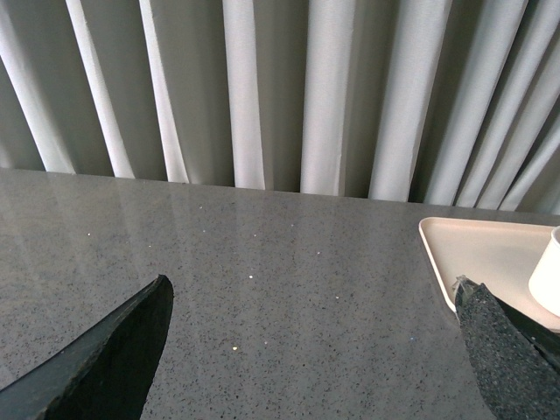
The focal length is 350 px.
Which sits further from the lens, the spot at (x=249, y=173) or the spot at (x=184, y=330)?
spot at (x=249, y=173)

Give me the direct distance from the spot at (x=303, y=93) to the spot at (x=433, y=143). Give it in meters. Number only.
0.246

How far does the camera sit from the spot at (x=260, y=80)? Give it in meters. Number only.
0.554

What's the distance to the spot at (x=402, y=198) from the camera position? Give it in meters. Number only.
0.659

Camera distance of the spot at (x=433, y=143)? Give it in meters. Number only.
0.612

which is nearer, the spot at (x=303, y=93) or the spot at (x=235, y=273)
spot at (x=235, y=273)

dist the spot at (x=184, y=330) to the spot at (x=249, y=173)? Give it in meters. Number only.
0.353

